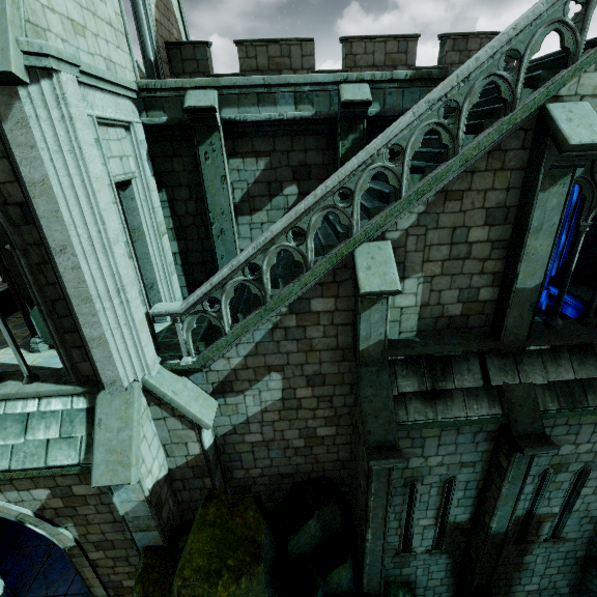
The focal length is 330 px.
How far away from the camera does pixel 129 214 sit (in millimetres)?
7671

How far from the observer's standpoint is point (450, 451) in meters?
7.57

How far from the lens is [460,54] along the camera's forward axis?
33.8 feet

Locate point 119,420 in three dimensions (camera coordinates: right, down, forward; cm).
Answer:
(-339, 232, 641)

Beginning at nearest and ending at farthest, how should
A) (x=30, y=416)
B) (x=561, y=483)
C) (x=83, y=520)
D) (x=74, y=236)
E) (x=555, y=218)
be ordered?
1. (x=74, y=236)
2. (x=555, y=218)
3. (x=30, y=416)
4. (x=83, y=520)
5. (x=561, y=483)

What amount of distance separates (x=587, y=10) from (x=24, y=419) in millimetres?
11984

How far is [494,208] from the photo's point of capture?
6263 millimetres

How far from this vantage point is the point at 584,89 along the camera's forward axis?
5308 mm

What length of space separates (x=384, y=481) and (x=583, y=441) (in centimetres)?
497

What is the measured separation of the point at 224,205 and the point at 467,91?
5571mm

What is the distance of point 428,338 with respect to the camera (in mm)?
7326

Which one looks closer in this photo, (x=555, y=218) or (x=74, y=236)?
(x=74, y=236)

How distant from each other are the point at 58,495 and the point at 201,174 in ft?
25.2

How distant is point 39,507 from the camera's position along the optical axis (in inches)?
286

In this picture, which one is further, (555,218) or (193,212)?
(193,212)

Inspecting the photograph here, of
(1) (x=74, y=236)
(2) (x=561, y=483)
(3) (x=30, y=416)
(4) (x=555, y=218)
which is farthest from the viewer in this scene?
(2) (x=561, y=483)

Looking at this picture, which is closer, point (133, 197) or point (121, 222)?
point (121, 222)

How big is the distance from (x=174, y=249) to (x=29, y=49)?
5.02 m

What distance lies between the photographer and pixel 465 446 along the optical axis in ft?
24.7

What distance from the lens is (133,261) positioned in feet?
22.1

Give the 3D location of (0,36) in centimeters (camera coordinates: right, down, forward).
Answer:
(-353, -311, 413)

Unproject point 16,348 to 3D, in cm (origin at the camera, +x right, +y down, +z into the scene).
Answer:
(-540, 97, 657)

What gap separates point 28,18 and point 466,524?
13632 millimetres
